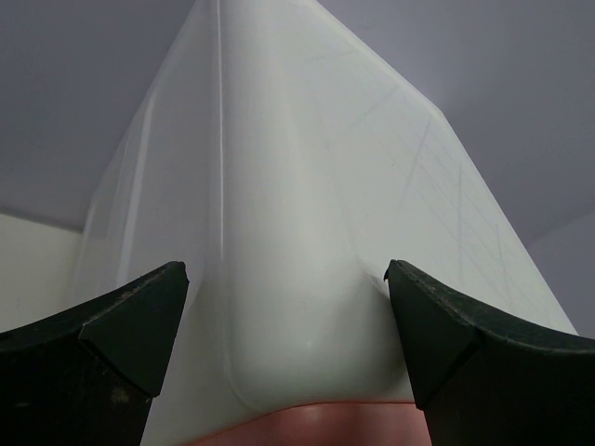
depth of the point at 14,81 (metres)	0.382
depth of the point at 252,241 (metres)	0.145
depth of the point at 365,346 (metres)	0.133
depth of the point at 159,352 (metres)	0.123
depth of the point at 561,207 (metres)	0.781
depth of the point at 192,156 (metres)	0.218
